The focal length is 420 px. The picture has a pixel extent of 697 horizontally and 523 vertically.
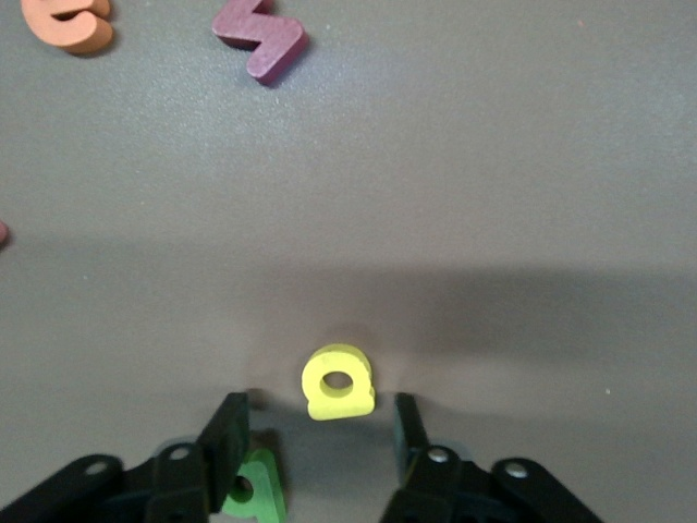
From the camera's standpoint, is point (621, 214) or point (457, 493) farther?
point (621, 214)

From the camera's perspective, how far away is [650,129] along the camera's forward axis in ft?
0.440

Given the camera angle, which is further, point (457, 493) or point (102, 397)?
point (102, 397)

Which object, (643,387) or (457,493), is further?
(643,387)

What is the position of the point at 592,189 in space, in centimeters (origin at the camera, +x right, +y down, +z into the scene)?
(8.0, -2.5, 13.9)

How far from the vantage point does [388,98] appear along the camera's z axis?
0.140m

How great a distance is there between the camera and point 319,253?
5.89 inches

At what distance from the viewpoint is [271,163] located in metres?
0.146

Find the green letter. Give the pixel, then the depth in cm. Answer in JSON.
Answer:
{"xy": [255, 491], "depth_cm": 15.8}

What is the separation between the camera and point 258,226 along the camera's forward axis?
0.492 feet

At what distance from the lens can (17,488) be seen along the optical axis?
17.6cm

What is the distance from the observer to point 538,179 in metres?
0.140

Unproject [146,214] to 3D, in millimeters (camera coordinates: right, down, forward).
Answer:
(-75, -18, 153)

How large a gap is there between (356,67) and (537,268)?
0.091m

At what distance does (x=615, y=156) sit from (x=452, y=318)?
0.248 feet

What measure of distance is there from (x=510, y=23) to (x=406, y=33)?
3.3 cm

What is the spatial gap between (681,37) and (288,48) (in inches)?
4.81

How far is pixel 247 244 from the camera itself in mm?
152

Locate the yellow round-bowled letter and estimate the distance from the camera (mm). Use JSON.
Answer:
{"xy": [339, 382], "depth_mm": 156}
